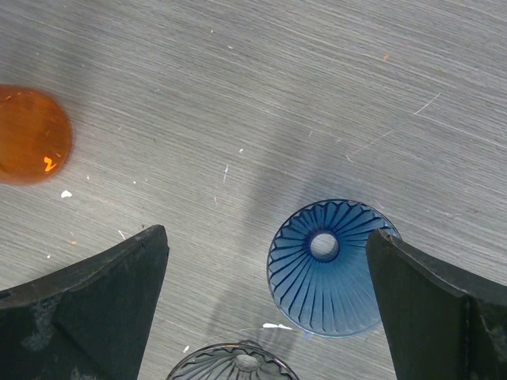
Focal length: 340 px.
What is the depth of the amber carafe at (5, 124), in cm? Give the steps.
Physical size ≈ 7.7 cm
Edge pixels: (3, 182), (8, 84)
Size in pixels = √((8 − 3)² + (182 − 84)²) = 98 px
Depth = focal length × physical size / size in pixels = 340 × 7.7 / 98 = 26.7 cm
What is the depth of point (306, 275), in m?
0.279
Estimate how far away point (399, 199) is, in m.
0.302
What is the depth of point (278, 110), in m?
0.303
